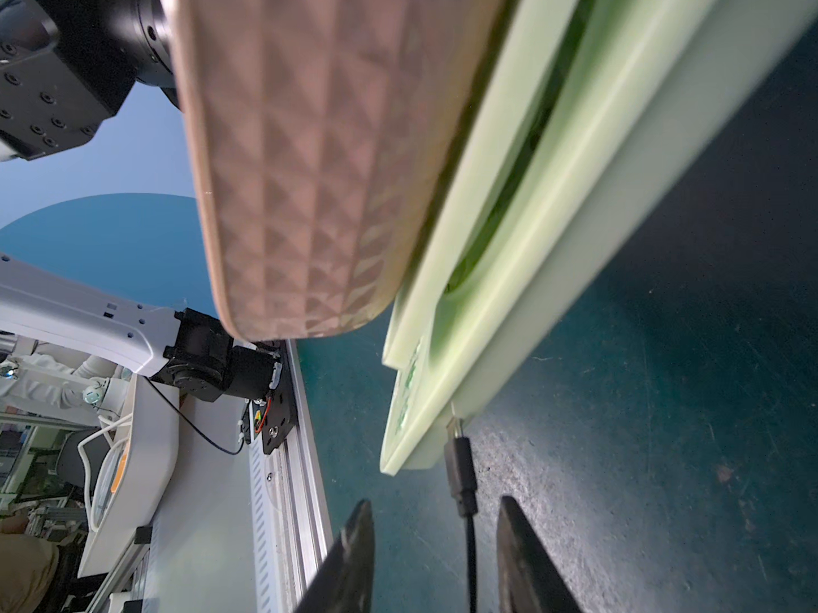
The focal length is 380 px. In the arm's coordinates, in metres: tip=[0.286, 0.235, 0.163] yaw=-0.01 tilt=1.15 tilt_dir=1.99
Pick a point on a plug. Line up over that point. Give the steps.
Plug: pixel (457, 466)
Where the gripper would land: (635, 536)
Error right in the image ≈ 0.010 m, after correcting for the viewing angle (in raw pixels, the point is left of the landing spot)
Error up in the image ≈ 0.012 m
Image right, in the arm's axes = (cos(yaw), sin(yaw)) = (cos(-0.01), sin(-0.01)) = (1.000, -0.010)
Image up, in the arm's axes = (-sin(yaw), cos(yaw)) = (0.010, 1.000)
Move = error right × image right + error up × image up = 0.010 × (1.000, -0.010) + 0.012 × (0.010, 1.000) = (0.010, 0.012) m
Goal = tip + move = (0.286, 0.235) + (0.010, 0.012) = (0.296, 0.247) m
Distance to move = √(0.010² + 0.012²) = 0.016 m
Lined up already (within 0.02 m)? 0.016 < 0.02, so yes
